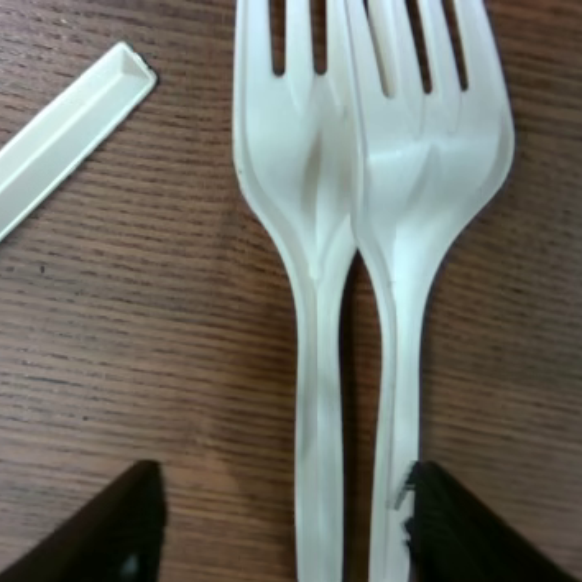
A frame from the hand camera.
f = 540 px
### whats the distance to the white fork at (439, 132) from the gripper fingers
Report lengths in inches. Tell me briefly.
About 2.7 in.

